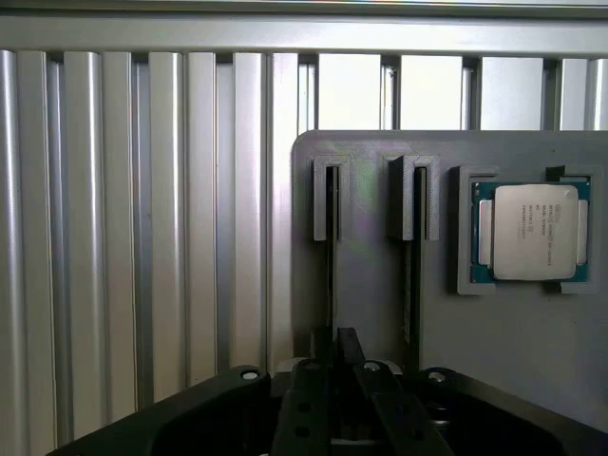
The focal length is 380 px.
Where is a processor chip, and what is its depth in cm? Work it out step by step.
Location: (530, 232)
Edges: (535, 281), (538, 185)
Apparent size = √((538 - 535)² + (281 - 185)²) = 96 px
Physical size ≈ 4.2 cm
Distance = focal length · physical size / apparent size = 380 · 4.2 / 96 = 16.6 cm
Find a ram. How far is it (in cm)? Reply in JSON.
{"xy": [330, 237], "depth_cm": 16.1}
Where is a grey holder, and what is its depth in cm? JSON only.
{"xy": [370, 286], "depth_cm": 17.7}
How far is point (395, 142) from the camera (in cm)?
17.4
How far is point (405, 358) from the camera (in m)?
0.173
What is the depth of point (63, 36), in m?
0.177
